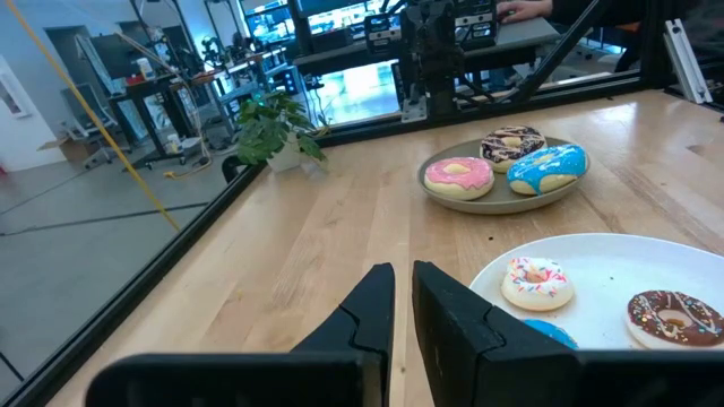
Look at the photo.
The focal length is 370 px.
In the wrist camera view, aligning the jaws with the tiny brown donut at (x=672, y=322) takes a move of 18.6cm right and 9.3cm down.
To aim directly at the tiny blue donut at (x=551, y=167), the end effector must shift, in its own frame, down.
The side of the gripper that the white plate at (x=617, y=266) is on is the right.
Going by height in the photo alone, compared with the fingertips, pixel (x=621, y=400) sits lower.
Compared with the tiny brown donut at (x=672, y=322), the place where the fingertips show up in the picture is higher.
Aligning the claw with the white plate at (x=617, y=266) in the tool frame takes 19.7cm right and 9.2cm down.
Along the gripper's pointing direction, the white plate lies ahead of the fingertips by 16.8cm.
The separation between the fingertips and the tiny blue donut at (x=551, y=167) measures 35.1cm.
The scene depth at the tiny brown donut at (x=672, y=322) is 23.1cm.
